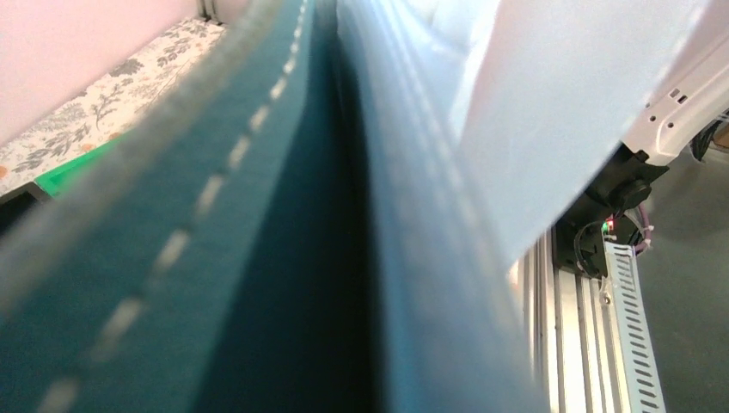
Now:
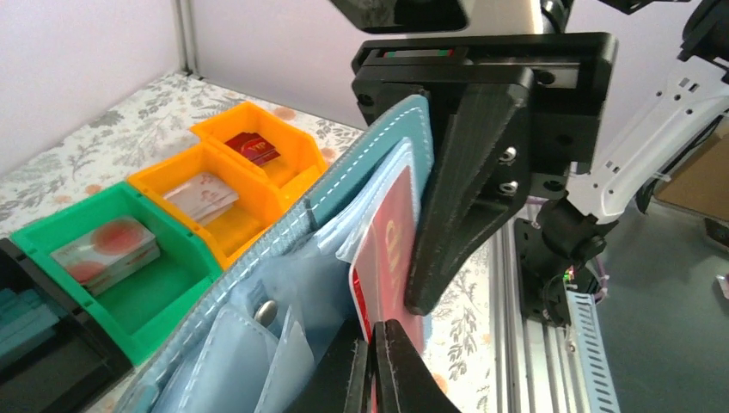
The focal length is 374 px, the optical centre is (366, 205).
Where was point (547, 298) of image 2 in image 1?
[581, 249]
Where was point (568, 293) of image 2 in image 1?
[606, 244]
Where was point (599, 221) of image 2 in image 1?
[649, 160]
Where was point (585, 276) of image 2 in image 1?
[626, 227]
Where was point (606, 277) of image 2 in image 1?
[650, 228]
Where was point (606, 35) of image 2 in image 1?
moved
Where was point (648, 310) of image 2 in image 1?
[696, 263]
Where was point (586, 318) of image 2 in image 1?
[625, 270]
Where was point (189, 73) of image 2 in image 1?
[207, 19]
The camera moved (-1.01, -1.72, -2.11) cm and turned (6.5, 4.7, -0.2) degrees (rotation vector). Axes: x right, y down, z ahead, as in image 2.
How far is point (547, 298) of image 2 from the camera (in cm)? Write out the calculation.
Match in image 1: (581, 249)
Lens distortion: small
With the camera's turn undone = (581, 249) rotated by (-6.5, -4.7, 0.2) degrees = (545, 291)
Parallax in y = 291 - 298 = -7 px, too small to triangulate
Depth by eye ~ 53.6 cm
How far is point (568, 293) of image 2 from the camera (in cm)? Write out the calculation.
Match in image 1: (606, 244)
Lens distortion: small
With the camera's turn undone = (606, 244) rotated by (-6.5, -4.7, 0.2) degrees = (568, 285)
Parallax in y = 285 - 293 = -8 px, too small to triangulate
Depth by eye ~ 57.1 cm
